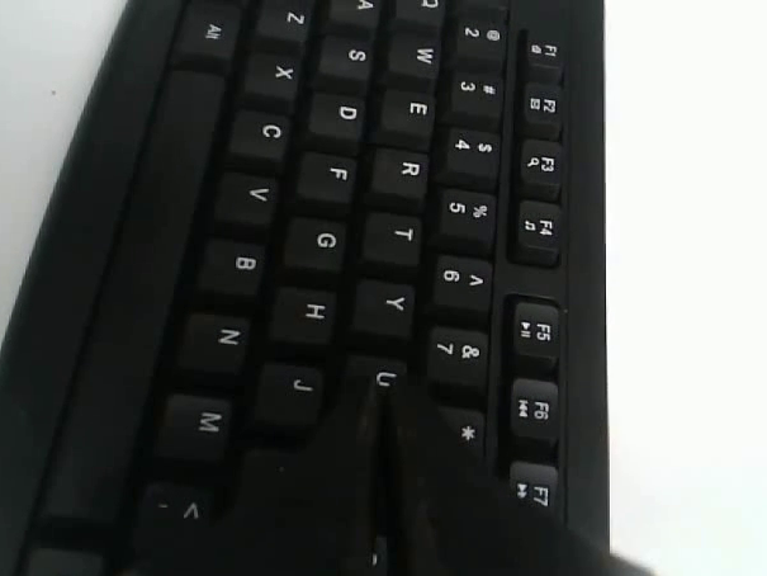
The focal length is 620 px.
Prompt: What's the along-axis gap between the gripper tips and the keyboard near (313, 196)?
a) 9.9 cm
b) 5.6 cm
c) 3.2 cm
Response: b) 5.6 cm

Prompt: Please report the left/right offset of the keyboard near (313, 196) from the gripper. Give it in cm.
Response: Left: 1.7 cm

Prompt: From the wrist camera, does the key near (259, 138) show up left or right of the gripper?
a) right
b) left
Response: b) left

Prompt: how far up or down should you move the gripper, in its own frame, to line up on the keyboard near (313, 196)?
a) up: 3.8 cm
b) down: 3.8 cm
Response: a) up: 3.8 cm

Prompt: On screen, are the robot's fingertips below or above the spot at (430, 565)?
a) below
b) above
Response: b) above

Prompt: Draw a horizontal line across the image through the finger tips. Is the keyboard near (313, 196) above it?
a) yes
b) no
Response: a) yes

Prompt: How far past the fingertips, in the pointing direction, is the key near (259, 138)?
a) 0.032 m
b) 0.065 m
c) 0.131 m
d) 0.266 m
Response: b) 0.065 m

